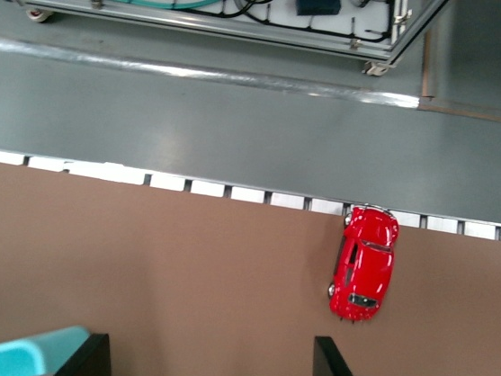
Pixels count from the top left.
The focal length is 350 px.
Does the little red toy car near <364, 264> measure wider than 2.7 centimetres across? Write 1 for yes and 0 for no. 1
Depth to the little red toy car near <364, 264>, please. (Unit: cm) 30.4 centimetres
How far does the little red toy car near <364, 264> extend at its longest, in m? 0.108 metres
